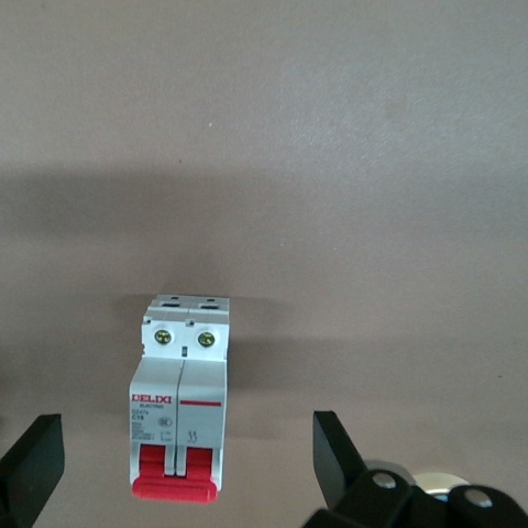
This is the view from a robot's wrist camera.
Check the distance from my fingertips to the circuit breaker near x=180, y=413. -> Roughly 0.2 inches.
